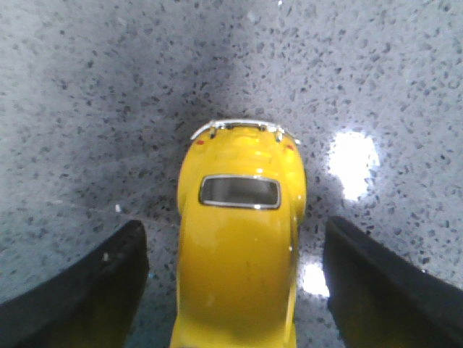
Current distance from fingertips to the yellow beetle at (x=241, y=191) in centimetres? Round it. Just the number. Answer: 2
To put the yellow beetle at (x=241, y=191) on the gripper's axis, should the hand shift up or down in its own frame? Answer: up
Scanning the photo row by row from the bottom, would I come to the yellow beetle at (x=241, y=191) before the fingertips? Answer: no
